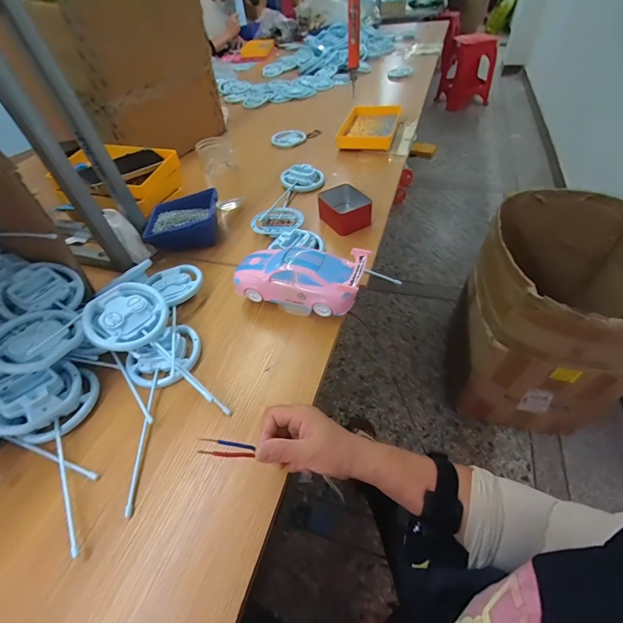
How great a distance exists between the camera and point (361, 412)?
1162 mm

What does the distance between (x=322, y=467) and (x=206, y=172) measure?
612mm

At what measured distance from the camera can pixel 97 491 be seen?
36.7 centimetres

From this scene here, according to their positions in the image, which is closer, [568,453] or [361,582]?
[361,582]

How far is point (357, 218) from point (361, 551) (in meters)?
0.942

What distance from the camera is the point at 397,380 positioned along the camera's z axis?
1220 mm

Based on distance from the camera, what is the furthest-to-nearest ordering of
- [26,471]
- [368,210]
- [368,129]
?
[368,129] → [368,210] → [26,471]

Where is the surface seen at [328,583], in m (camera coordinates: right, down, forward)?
(0.047, 0.752, 0.886)

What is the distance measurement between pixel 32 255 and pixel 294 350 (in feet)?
1.523

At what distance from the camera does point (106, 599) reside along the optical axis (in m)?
0.305

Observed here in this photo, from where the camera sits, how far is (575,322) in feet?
2.194

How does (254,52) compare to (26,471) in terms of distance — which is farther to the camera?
(254,52)

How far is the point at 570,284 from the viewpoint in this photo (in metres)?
0.983

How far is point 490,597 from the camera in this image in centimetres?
20.8

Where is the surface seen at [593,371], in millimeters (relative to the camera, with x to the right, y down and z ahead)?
(696, 147, 791)

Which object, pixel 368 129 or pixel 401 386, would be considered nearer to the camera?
pixel 368 129

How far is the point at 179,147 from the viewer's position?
2.947 feet

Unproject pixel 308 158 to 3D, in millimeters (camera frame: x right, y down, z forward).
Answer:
(-8, -478, 1004)

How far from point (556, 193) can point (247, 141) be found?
0.950 meters

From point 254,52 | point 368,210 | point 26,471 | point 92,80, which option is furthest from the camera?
point 254,52

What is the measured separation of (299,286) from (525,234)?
884 millimetres

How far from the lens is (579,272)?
954mm

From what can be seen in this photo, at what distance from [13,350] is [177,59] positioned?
787mm
